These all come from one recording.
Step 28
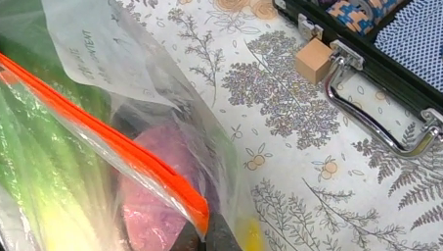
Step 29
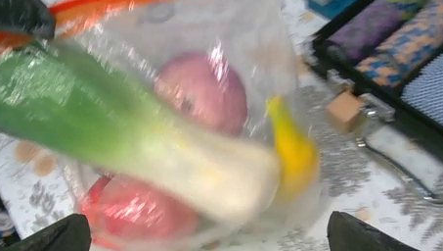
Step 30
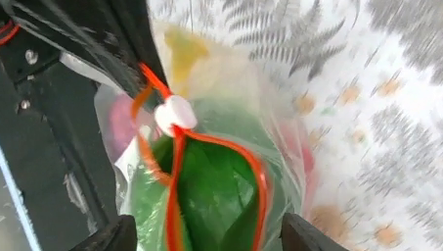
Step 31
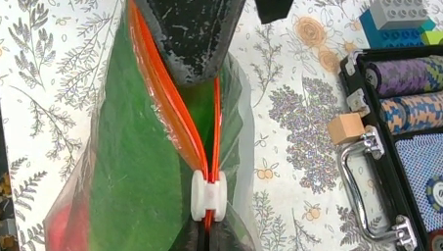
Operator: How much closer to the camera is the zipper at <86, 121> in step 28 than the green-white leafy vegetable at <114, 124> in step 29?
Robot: 0.097 metres.
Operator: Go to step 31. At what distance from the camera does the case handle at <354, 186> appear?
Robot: 0.431 metres.
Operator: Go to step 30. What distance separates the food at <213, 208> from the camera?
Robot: 0.172 metres.
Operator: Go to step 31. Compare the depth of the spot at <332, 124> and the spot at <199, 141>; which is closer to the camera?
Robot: The spot at <199, 141>.
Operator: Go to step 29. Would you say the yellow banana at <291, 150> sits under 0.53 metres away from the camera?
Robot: Yes.
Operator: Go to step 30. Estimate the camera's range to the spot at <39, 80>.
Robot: 0.462 metres.
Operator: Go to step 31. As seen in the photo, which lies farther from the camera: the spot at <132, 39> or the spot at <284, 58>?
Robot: The spot at <284, 58>.
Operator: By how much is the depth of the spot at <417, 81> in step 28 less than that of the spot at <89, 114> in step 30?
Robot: 0.109 metres.
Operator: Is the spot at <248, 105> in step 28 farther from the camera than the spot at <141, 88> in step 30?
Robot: Yes.
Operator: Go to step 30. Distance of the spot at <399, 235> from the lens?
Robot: 0.352 metres.
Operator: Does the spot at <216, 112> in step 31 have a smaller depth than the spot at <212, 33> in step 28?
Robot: Yes.
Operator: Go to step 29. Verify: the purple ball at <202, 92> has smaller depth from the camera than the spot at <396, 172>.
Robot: Yes.
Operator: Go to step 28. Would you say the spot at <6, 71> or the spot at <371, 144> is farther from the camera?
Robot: The spot at <371, 144>.
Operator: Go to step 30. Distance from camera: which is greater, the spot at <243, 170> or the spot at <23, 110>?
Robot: The spot at <23, 110>.
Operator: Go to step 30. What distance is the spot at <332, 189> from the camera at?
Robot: 0.374 metres.
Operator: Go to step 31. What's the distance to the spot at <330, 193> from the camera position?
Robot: 0.430 metres.
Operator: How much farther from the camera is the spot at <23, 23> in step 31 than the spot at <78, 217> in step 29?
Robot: 0.255 metres.
